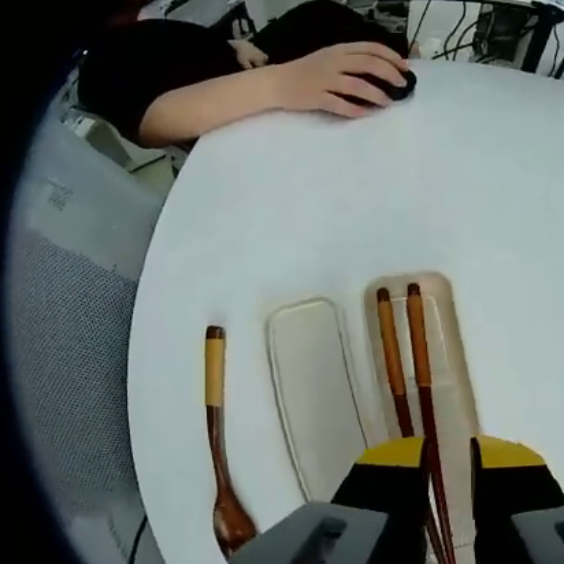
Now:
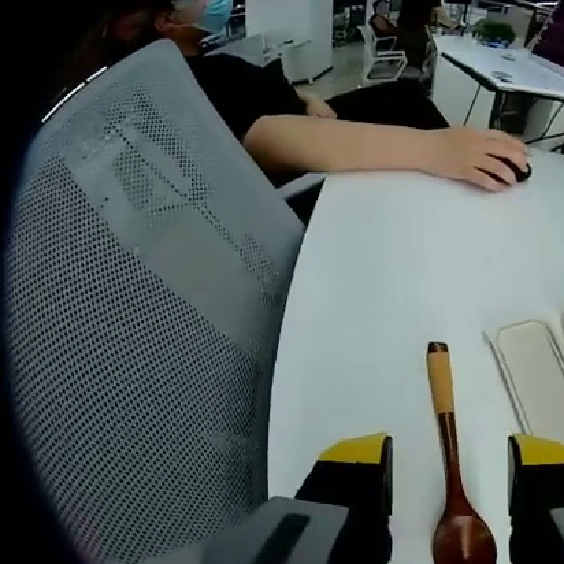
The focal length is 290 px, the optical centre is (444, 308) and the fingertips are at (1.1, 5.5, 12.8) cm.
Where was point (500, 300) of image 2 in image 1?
[291, 270]
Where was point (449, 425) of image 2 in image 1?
[216, 418]
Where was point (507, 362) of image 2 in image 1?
[277, 352]
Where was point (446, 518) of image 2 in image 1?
[216, 506]
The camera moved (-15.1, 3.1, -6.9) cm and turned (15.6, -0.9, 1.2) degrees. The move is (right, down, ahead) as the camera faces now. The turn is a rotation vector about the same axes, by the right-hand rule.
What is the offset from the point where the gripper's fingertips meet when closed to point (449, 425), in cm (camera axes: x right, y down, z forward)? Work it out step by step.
Same point in image 1: (216, 418)
Lens distortion: too large to triangulate
Depth ≈ 18.3 cm
Right of the camera ≈ 0.3 cm
Down from the camera ≈ 7.8 cm
From the fingertips = (right, down, depth) - fingertips = (0.3, 7.8, 18.3) - (1.1, 5.5, 12.8) = (-0.8, 2.3, 5.5) cm
Would closing now pinch that exact spot? no
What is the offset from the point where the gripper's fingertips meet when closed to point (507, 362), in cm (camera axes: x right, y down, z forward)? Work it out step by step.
Same point in image 1: (277, 352)
Lens distortion: too large to triangulate
Depth ≈ 21.7 cm
Right of the camera = (x - centre x) × depth / focal length = (507 - 444) × 21.7 / 290 = 4.7 cm
Down from the camera = (y - centre y) × depth / focal length = (362 - 308) × 21.7 / 290 = 4.0 cm
From the fingertips = (right, down, depth) - fingertips = (4.7, 4.0, 21.7) - (1.1, 5.5, 12.8) = (3.6, -1.5, 8.9) cm
Would closing now pinch that exact spot? no
